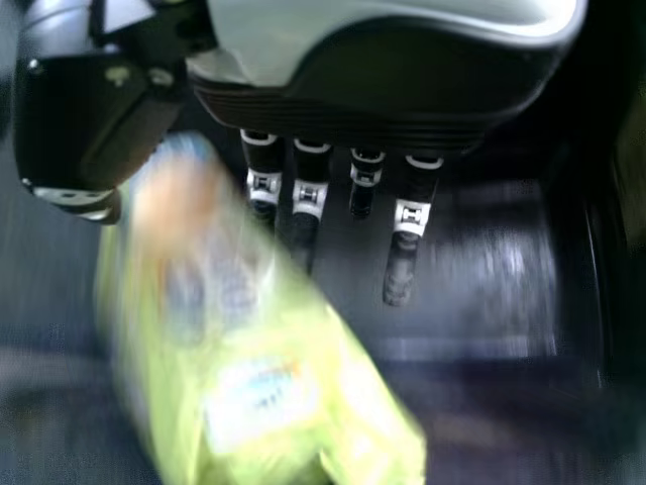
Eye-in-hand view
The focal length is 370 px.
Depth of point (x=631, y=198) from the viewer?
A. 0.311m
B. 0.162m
B
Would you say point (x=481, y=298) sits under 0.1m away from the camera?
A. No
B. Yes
A
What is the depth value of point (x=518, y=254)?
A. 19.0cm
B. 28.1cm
B
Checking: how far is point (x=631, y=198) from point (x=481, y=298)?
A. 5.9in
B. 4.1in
A
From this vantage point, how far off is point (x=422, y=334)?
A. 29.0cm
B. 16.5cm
A
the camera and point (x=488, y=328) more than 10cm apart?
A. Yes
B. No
A
